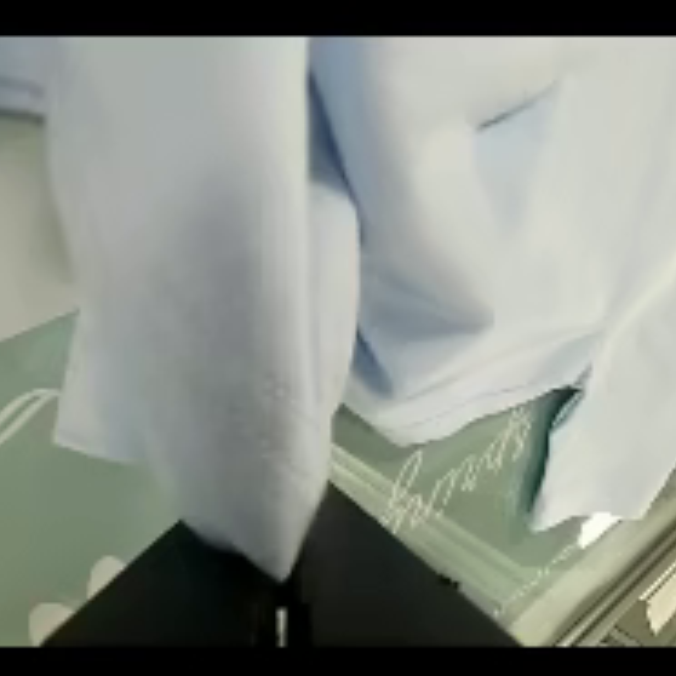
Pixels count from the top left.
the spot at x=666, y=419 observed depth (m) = 0.39
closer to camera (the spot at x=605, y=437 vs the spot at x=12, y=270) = spot at x=12, y=270
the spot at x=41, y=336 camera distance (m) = 0.20
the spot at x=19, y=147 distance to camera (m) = 0.17
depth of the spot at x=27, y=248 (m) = 0.18
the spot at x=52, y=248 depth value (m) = 0.19
